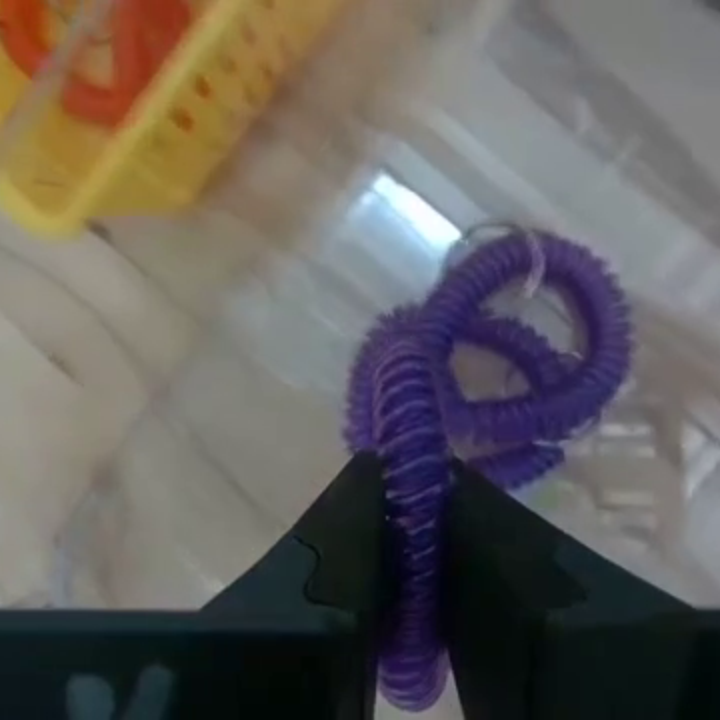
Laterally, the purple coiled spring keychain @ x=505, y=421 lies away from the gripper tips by 2.5cm to the right.
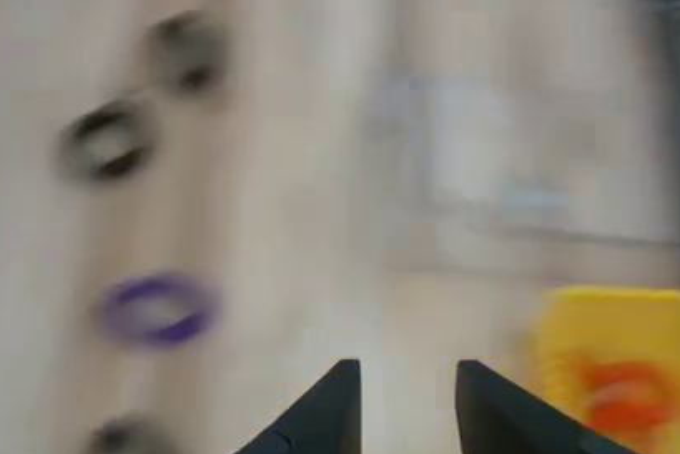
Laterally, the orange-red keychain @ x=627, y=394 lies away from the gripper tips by 15.1cm to the right.
